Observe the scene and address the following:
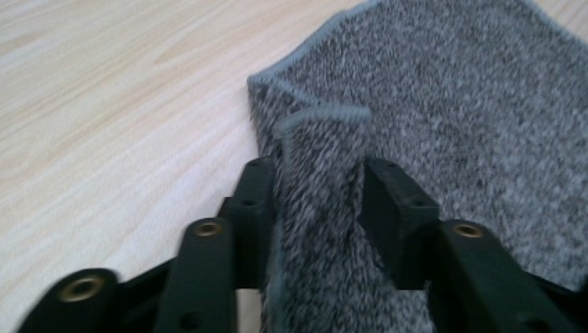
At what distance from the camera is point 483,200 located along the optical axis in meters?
0.129

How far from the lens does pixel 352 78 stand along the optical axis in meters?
0.152

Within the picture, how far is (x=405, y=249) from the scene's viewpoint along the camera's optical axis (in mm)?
74

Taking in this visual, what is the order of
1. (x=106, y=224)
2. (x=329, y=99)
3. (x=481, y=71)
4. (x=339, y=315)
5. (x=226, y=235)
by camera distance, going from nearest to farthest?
(x=226, y=235), (x=339, y=315), (x=106, y=224), (x=329, y=99), (x=481, y=71)

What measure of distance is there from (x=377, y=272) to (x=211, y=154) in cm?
8.5

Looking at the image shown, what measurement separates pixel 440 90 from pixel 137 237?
0.156 metres

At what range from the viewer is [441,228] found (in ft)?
0.228

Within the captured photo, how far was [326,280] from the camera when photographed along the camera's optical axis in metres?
0.095

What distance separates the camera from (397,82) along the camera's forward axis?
156mm

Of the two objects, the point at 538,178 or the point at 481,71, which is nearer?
the point at 538,178

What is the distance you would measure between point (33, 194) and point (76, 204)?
1.9 cm

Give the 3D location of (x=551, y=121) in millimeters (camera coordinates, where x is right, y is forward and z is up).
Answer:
(130, 151, 23)

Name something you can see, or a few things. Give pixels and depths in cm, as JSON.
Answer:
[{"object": "cloth", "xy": [472, 104], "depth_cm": 15.0}]

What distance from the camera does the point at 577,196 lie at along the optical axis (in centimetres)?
13.5

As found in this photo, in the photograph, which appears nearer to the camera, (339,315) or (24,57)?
(339,315)

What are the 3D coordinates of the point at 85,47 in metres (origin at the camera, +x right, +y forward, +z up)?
(-0.109, 0.156, 0.062)

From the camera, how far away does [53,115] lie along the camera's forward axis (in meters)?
0.140

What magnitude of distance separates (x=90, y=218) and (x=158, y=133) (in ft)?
0.147
